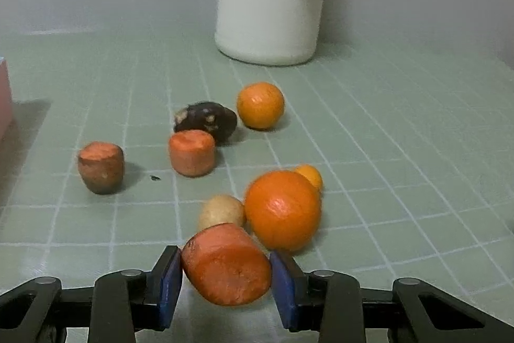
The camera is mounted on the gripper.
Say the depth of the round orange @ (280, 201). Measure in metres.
The round orange @ (280, 201) appears at a camera distance of 0.182m.

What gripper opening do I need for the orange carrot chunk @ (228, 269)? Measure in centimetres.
The physical width of the orange carrot chunk @ (228, 269) comes out to 2.6cm.

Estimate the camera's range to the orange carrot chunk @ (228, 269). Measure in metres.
The distance between the lens and the orange carrot chunk @ (228, 269) is 0.128m.

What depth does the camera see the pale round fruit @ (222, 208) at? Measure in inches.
The estimated depth of the pale round fruit @ (222, 208) from the camera is 7.7in.

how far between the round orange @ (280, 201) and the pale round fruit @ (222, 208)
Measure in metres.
The 3D distance between the round orange @ (280, 201) and the pale round fruit @ (222, 208) comes to 0.031m.

